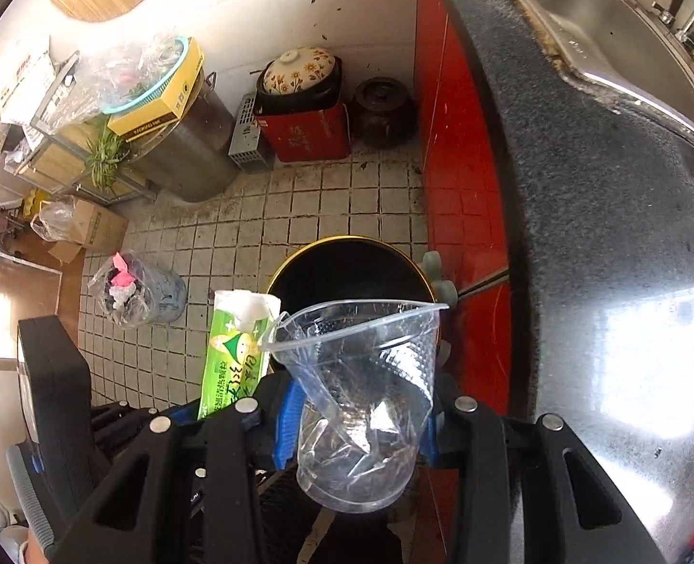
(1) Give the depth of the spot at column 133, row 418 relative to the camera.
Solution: about 0.152 meters
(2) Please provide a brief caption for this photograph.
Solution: Gripper holding a clear plastic cup in a kitchen
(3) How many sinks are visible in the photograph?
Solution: There is one sink visible.
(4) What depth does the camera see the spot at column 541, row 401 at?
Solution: about 0.096 meters
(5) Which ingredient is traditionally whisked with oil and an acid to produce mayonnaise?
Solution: Egg yolk
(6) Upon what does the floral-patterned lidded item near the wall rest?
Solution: A red and black container
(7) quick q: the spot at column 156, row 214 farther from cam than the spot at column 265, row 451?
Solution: yes
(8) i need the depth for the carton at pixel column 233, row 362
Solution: about 0.201 meters
